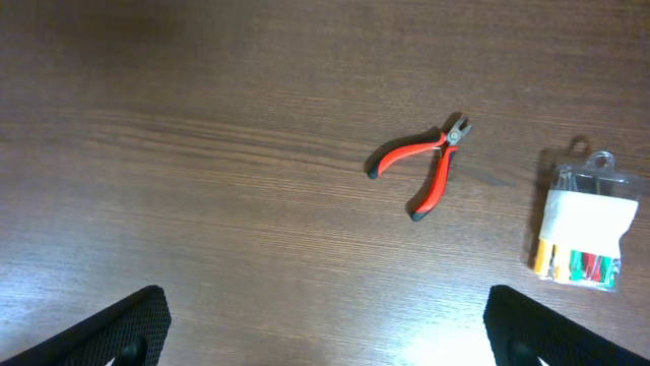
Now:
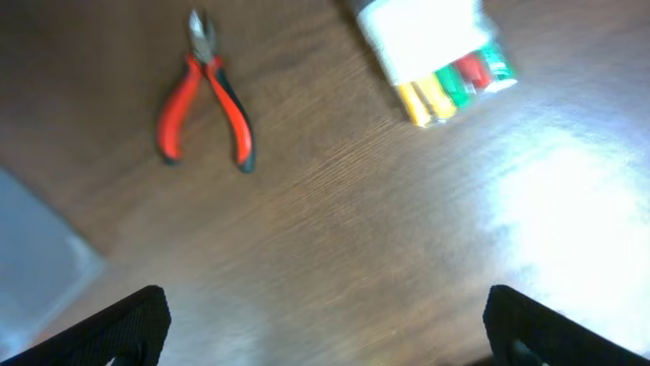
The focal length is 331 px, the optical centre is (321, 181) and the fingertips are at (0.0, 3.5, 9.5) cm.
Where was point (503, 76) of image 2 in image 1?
[604, 282]
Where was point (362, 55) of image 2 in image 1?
[531, 209]
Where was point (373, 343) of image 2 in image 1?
out of view
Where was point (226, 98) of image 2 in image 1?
[445, 170]
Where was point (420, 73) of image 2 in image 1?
[565, 244]
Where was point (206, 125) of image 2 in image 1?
[410, 173]
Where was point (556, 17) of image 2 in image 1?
out of view
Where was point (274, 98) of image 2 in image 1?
[463, 192]
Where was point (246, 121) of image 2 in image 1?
[443, 191]
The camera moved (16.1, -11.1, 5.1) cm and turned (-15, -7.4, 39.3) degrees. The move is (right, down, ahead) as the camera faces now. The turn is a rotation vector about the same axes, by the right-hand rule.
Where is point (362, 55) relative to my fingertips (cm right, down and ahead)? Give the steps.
Match in image 1: (531, 209)
Lens distortion: small
With the camera's turn undone = (531, 209) rotated by (15, 7.4, -39.3) degrees = (545, -55)
Parallax in x = 545 − 362 = 183 px
Pixels from centre = 545 − 321 = 224 px
Depth = (focal length × move right − pixels from centre × move ahead) ÷ parallax = (331 × 16.1 − 224 × 5.1) ÷ 183 = (5329.1 − 1142.4) ÷ 183 = 4186.7 ÷ 183 = 22.9 cm
Right of the camera = (x − centre x) × depth ÷ focal length = (362 − 321) × 22.9 ÷ 331 = 2.8 cm
Down from the camera = (y − centre y) × depth ÷ focal length = (55 − 181) × 22.9 ÷ 331 = -8.7 cm
From the fingertips = (right, down, depth) − fingertips = (2.8, -8.7, 22.9) − (0.0, 3.5, 9.5) = (2.8, -12.2, 13.4) cm
Between the fingers? no
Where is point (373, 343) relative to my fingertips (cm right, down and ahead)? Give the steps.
Match in image 1: out of view, so can't triangulate
Estimated depth ≈ 31.0 cm
Right of the camera = (x − centre x) × depth ÷ focal length = (373 − 321) × 31.0 ÷ 331 = 4.9 cm
Down from the camera = (y − centre y) × depth ÷ focal length = (343 − 181) × 31.0 ÷ 331 = 15.2 cm
From the fingertips = (right, down, depth) − fingertips = (4.9, 15.2, 31.0) − (0.0, 3.5, 9.5) = (4.9, 11.7, 21.5) cm
Between the fingers? no
